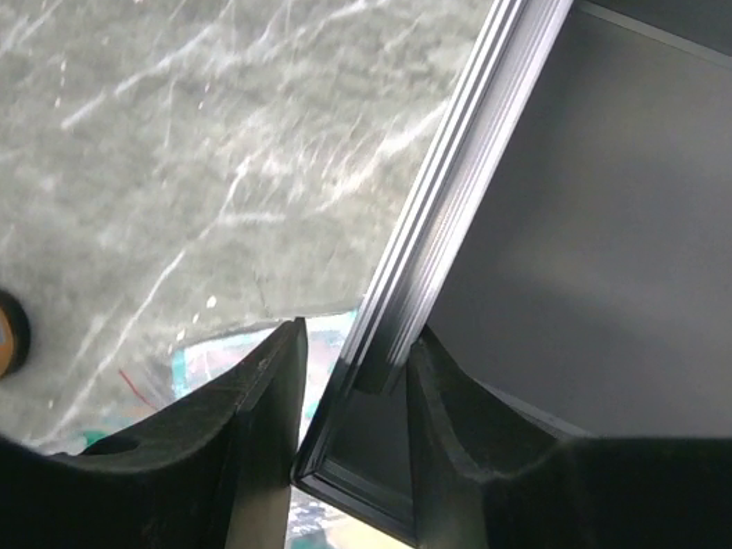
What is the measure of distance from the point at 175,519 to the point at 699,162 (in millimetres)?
217

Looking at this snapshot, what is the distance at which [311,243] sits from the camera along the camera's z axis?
0.25m

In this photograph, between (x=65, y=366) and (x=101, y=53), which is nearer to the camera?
(x=101, y=53)

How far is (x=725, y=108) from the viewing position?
207 millimetres

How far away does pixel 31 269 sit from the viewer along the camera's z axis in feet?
0.90

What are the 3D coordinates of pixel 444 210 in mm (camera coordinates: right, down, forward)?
(16, -13, 121)

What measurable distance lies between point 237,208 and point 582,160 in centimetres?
13.8

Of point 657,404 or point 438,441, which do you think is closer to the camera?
point 438,441

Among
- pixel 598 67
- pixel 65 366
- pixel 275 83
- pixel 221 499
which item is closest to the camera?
pixel 221 499

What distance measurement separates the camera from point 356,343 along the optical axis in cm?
12.4

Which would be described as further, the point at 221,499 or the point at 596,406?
the point at 596,406

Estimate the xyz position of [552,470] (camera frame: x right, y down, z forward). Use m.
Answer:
(0.011, 0.011, 0.034)

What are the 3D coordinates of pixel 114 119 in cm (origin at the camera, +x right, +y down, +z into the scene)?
(-10.8, -6.7, 25.9)

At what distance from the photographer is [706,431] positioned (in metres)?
0.22

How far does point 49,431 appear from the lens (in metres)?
0.28

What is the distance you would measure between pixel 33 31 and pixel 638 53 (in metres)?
0.25

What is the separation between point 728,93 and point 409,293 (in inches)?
6.31

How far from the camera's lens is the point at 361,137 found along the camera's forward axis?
239 mm

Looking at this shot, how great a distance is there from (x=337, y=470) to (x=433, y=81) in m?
0.16

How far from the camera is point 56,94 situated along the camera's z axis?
0.861 ft

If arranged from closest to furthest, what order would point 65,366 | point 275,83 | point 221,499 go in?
1. point 221,499
2. point 275,83
3. point 65,366

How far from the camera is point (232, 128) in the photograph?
0.25m

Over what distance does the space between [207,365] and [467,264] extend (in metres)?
0.12
